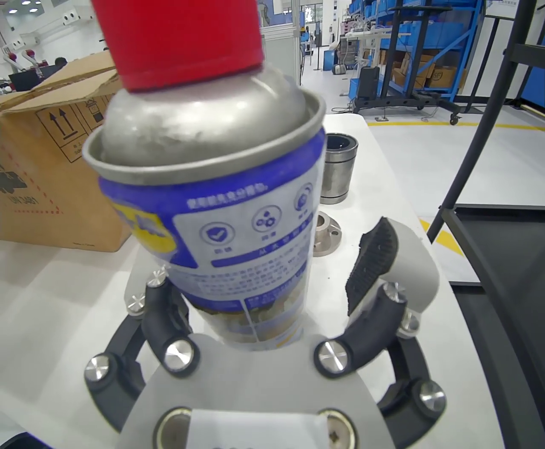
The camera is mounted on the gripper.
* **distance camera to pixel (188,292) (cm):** 7.2
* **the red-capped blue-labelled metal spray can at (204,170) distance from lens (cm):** 4.1
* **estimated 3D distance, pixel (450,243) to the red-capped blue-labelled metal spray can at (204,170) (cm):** 130.5
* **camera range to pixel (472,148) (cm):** 39.3
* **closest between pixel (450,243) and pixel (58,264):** pixel (58,264)
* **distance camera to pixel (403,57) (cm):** 239.8
